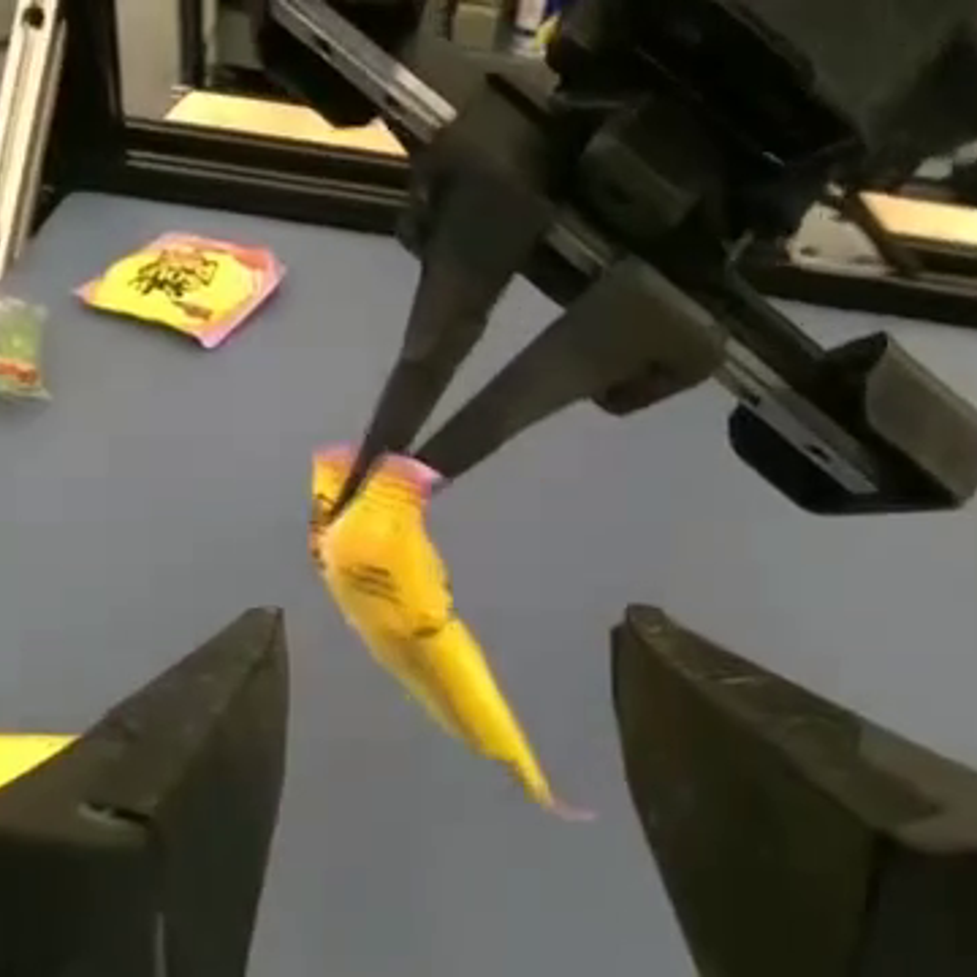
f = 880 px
In the photo, does the yellow packet at x=375, y=554 lie right or left of the gummy packet at x=1, y=324? Format: JSON

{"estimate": "right"}

In the image, to move the yellow packet at x=375, y=554 to the gummy packet at x=1, y=324, is the direction down or up? Format: JSON

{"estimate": "up"}

Imagine the robot picked up the gummy packet at x=1, y=324 and placed it at the yellow packet at x=375, y=554. Would it have moved the object closer to the camera or farther from the camera? Format: JSON

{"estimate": "closer"}

